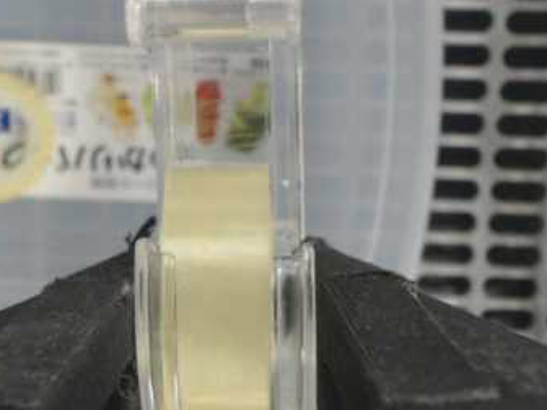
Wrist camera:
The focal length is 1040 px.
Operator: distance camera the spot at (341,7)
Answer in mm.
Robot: 359mm.
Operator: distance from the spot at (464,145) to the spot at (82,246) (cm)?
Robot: 17.6cm.
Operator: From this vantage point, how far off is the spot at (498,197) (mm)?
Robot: 455mm.
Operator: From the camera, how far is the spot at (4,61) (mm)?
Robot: 348mm.
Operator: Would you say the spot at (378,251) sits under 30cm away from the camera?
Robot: No.
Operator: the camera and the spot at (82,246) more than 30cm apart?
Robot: Yes.
